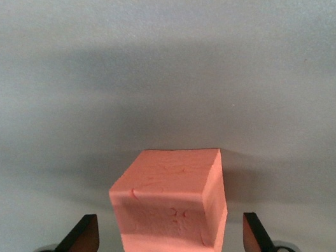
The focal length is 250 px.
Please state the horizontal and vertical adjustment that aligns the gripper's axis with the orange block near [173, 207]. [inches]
Right by 0.1 inches, up by 0.8 inches

